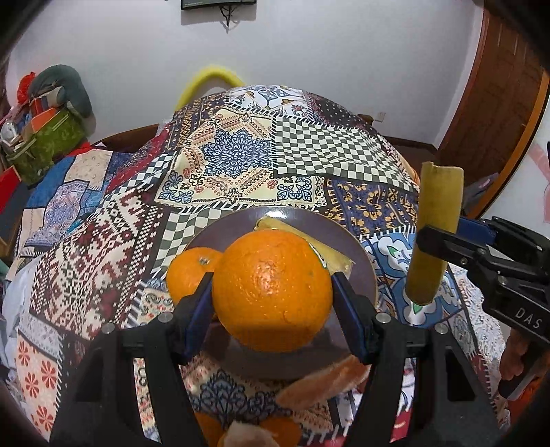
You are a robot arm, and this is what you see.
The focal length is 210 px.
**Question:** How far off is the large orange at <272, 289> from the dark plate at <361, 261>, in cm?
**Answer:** 15.0

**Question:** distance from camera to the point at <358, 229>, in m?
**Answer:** 0.258

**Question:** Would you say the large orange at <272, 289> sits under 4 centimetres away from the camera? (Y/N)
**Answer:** N

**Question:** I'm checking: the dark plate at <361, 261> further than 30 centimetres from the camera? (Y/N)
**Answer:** N

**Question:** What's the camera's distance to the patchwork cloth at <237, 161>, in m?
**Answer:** 0.338

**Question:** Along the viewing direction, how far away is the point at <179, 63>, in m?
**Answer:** 0.878

